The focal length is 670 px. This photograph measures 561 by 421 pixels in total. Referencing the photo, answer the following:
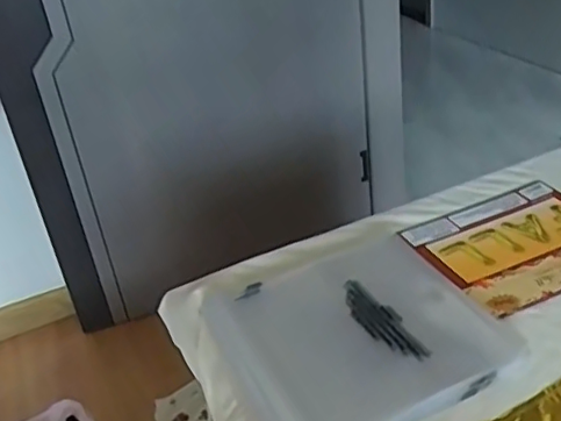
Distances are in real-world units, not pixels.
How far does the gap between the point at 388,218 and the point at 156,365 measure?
1.357 metres

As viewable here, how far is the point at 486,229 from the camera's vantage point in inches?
27.78

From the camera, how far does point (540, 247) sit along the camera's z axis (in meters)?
0.667

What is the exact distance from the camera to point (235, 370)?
1.849 ft

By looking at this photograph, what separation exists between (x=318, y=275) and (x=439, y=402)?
0.188 metres

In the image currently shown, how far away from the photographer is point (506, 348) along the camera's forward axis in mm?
540

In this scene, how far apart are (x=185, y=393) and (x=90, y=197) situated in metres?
0.741

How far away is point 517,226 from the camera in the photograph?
2.312ft

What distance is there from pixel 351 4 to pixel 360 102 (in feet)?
0.943

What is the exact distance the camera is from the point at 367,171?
81.59 inches

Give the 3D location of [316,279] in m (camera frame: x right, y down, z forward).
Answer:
(0.035, 0.066, 0.639)

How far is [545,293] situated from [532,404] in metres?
0.136

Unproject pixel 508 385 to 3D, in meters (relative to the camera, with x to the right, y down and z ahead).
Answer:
(0.177, 0.136, 0.514)

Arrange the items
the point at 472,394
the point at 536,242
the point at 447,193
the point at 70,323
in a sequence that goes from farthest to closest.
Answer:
the point at 70,323
the point at 447,193
the point at 536,242
the point at 472,394

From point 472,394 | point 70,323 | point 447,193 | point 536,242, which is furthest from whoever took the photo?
point 70,323

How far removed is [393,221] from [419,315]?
0.589ft

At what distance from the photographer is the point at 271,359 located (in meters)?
0.559

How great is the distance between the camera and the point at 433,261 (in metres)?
0.662

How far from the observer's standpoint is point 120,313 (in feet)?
6.248

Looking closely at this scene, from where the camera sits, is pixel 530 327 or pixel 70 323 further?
pixel 70 323

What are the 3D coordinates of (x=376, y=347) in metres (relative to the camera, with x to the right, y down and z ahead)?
(0.079, 0.112, 0.548)

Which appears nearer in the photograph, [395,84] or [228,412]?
[228,412]

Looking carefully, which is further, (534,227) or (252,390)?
(534,227)
